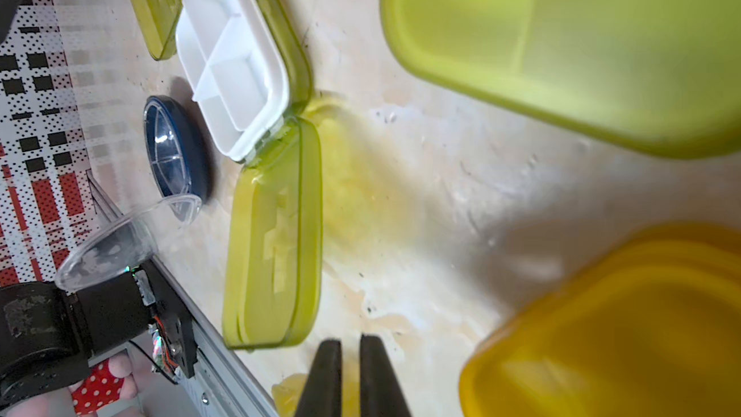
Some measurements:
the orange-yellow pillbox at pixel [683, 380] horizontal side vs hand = right
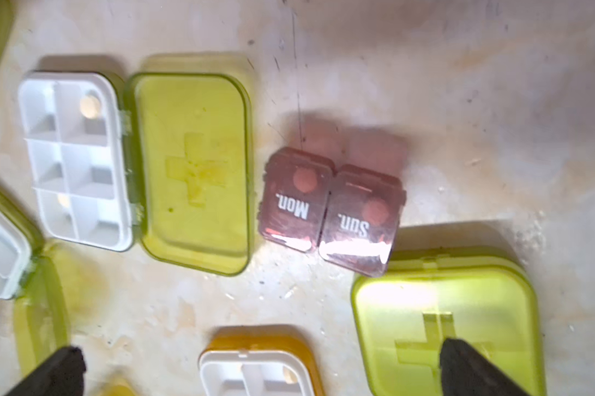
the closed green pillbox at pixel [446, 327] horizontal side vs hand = right
